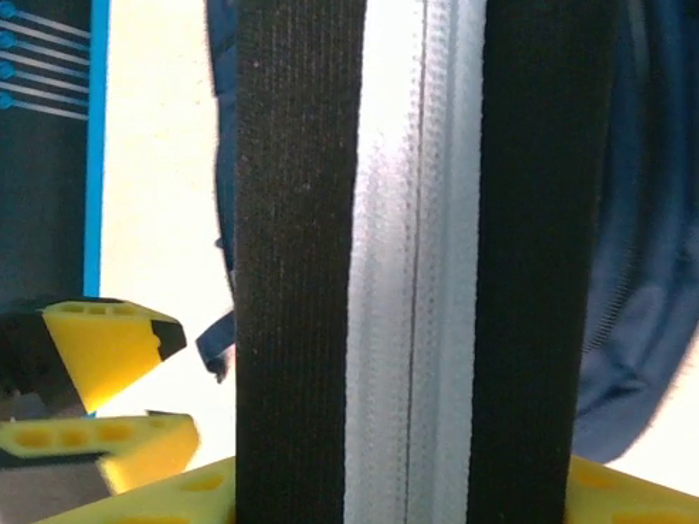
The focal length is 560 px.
foreground pick, pixel (664, 357) vs pixel (58, 409):
pixel (664, 357)
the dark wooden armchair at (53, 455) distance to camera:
not in this picture
